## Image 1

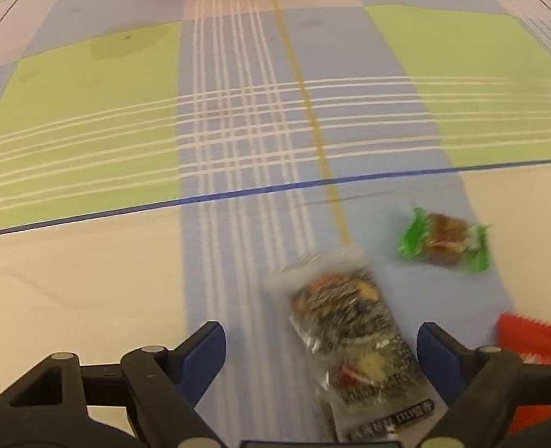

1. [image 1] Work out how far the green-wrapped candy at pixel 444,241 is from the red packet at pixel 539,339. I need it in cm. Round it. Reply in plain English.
Somewhere around 6 centimetres.
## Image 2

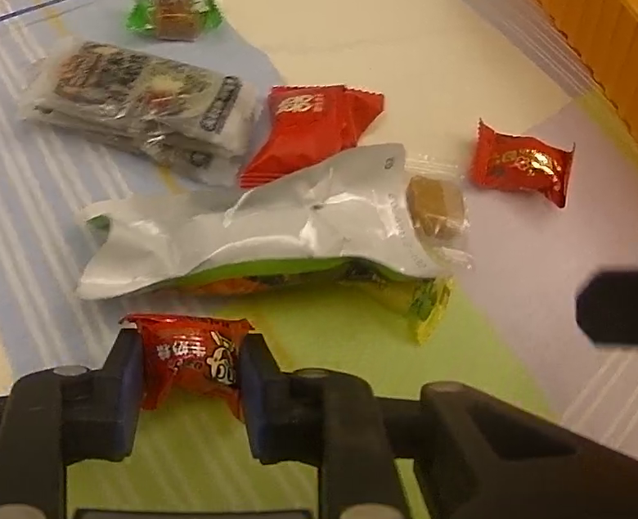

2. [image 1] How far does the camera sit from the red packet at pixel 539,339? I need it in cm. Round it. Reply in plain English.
Depth: 15 centimetres.
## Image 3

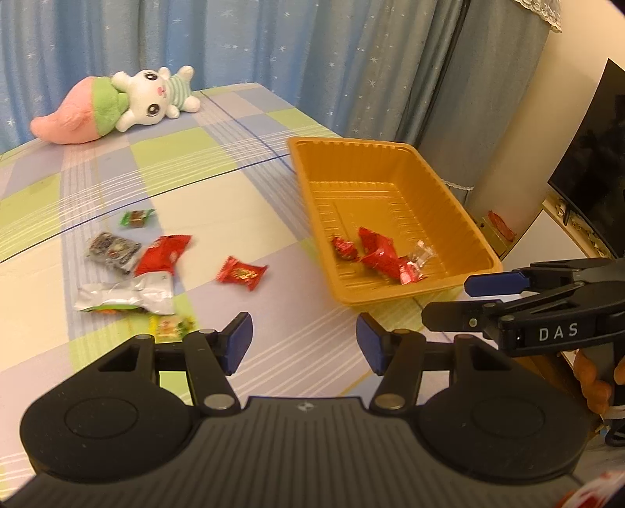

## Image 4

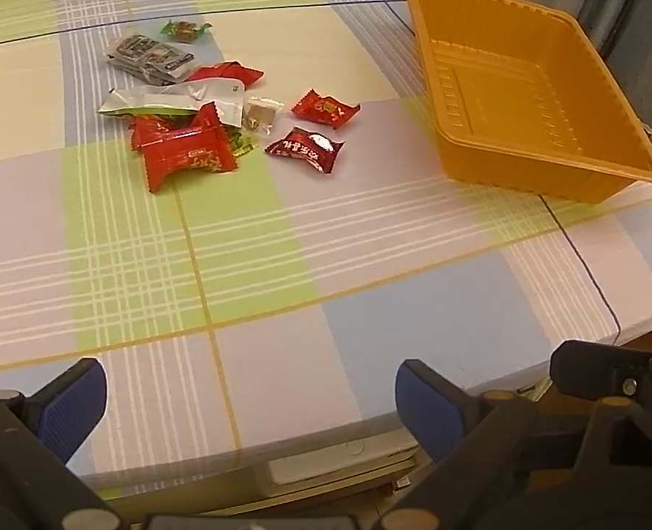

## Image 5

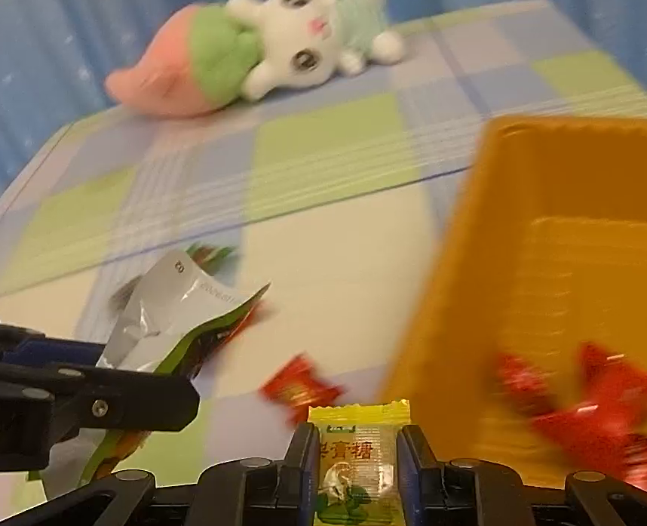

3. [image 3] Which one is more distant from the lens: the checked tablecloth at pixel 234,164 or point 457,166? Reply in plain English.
I think point 457,166.
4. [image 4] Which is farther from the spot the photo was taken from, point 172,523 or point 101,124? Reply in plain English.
Point 101,124 lies farther out.
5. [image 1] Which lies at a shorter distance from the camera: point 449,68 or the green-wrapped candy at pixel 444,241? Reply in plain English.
The green-wrapped candy at pixel 444,241 is the nearer one.
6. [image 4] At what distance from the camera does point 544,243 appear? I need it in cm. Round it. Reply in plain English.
Its depth is about 41 centimetres.
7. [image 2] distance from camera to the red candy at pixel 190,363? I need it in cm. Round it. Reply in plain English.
That's 15 centimetres.
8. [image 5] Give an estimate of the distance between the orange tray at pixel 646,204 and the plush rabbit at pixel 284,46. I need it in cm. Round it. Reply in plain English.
approx 43 centimetres
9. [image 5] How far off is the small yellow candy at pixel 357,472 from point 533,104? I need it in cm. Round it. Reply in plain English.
Somewhere around 44 centimetres.
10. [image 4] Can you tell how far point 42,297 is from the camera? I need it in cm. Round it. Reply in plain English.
I'd estimate 30 centimetres.
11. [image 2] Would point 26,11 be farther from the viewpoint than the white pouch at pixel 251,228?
Yes.
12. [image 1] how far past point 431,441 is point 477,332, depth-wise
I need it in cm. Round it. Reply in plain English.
by 10 centimetres
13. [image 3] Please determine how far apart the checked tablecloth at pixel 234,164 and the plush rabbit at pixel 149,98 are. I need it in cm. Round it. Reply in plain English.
Roughly 25 centimetres.
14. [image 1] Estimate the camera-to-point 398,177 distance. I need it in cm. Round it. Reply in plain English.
Point 398,177 sits about 21 centimetres away.
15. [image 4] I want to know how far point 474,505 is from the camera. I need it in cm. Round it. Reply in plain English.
7 centimetres from the camera.
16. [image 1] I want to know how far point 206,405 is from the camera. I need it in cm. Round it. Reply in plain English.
15 centimetres, roughly.
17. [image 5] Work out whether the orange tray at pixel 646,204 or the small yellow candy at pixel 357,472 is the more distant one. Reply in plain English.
The orange tray is more distant.
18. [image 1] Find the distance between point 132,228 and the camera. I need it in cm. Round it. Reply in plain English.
Point 132,228 sits about 20 centimetres away.
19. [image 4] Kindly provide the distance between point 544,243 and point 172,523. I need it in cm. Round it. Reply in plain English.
Close to 40 centimetres.
